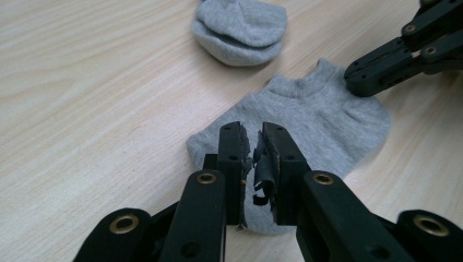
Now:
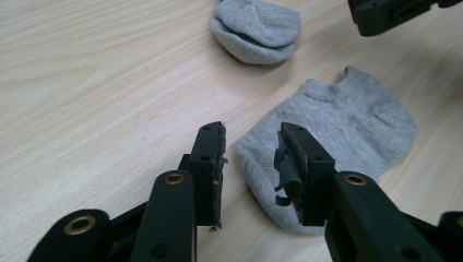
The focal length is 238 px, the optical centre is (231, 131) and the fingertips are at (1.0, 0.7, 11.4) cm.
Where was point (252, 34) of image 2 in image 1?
[236, 35]
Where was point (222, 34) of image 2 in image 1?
[202, 37]
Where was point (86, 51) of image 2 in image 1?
[64, 64]
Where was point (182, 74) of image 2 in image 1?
[164, 82]
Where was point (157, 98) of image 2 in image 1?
[138, 109]
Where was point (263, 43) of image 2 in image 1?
[248, 43]
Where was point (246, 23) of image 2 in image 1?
[228, 24]
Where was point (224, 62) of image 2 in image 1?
[208, 66]
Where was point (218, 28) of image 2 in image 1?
[200, 32]
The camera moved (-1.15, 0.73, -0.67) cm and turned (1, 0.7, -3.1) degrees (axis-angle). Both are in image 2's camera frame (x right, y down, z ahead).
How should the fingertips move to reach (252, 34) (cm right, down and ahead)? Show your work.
Same point in image 1: (236, 35)
Lens distortion: small
With the camera's turn undone = (236, 35) rotated by (-1, -0.7, 3.1) degrees = (238, 40)
Shift in x = 238 − 252 = -14 px
Pixels from centre = 238 − 231 = 7 px
Depth = (focal length × move right − pixels from centre × move ahead) / shift = (238 × (-1.15) − 7 × (-0.67)) / (-14) = (-273.7 − (-4.69)) / (-14) = -269.01 / (-14) = 19.2 cm
Right of the camera = (x − centre x) × depth / focal length = (252 − 231) × 19.2 / 238 = 1.7 cm
Down from the camera = (y − centre y) × depth / focal length = (34 − 131) × 19.2 / 238 = -7.8 cm
Offset = (right, down, depth) − fingertips = (1.7, -7.8, 19.2) − (1.0, 0.7, 11.4) = (0.7, -8.5, 7.8) cm
Between the fingers? no
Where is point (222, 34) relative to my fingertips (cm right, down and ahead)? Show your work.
Same point in image 1: (202, 37)
Lens distortion: small
With the camera's turn undone = (202, 37) rotated by (-1, -0.7, 3.1) degrees = (204, 40)
Shift in x = 204 − 222 = -18 px
Pixels from centre = 204 − 231 = -27 px
Depth = (focal length × move right − pixels from centre × move ahead) / shift = (238 × (-1.15) − (-27) × (-0.67)) / (-18) = (-273.7 − 18.09) / (-18) = -291.79 / (-18) = 16.2 cm
Right of the camera = (x − centre x) × depth / focal length = (222 − 231) × 16.2 / 238 = -0.6 cm
Down from the camera = (y − centre y) × depth / focal length = (34 − 131) × 16.2 / 238 = -6.6 cm
Offset = (right, down, depth) − fingertips = (-0.6, -6.6, 16.2) − (1.0, 0.7, 11.4) = (-1.6, -7.3, 4.8) cm
Between the fingers? no
